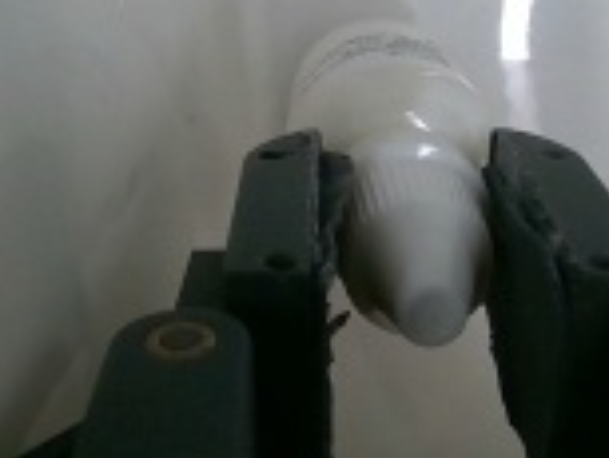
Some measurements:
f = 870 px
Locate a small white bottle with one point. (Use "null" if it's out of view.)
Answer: 400,161
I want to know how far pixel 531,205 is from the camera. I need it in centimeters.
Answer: In this image, the depth of pixel 531,205 is roughly 8.9 centimetres.
